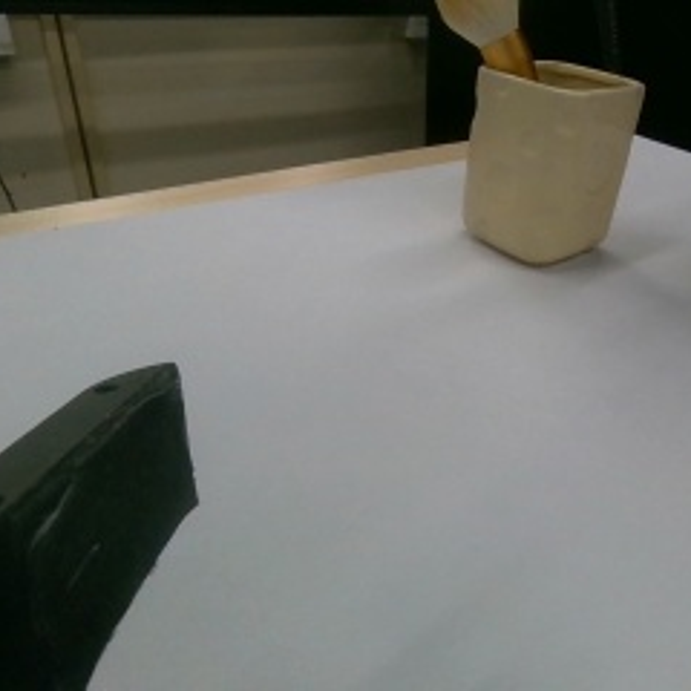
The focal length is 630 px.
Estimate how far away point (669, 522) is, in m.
0.229
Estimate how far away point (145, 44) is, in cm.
132.9
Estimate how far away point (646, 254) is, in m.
0.430
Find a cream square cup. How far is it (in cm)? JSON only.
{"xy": [554, 122], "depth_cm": 34.6}
